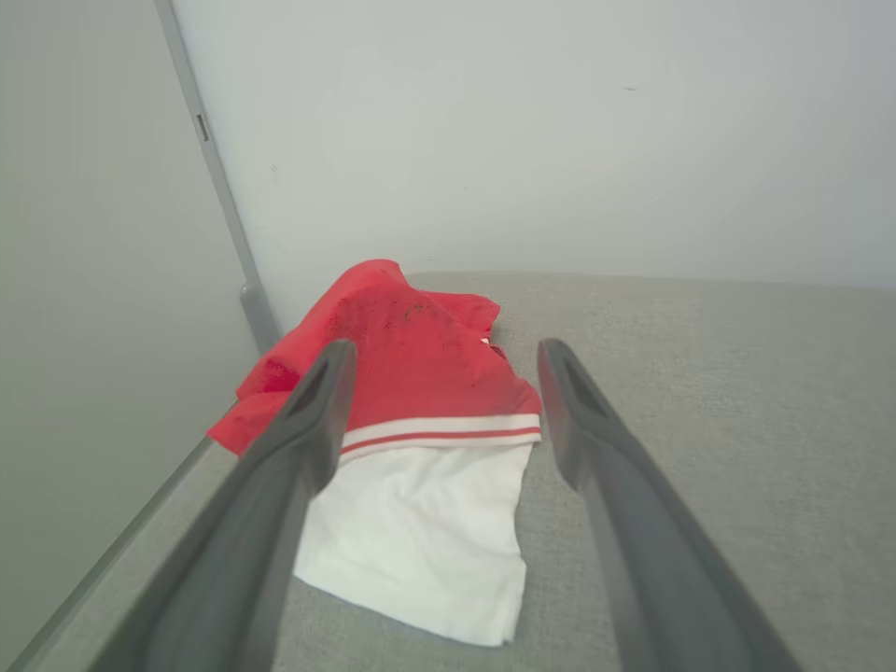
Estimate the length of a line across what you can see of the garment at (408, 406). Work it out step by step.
Real span ≈ 20.9 cm
Endpoints: (337, 595), (451, 294)
Span in pixels = √((451 - 337)² + (595 - 294)²) = 322 px
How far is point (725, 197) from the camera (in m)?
0.54
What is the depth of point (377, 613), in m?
0.21
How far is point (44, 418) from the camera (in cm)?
51.2
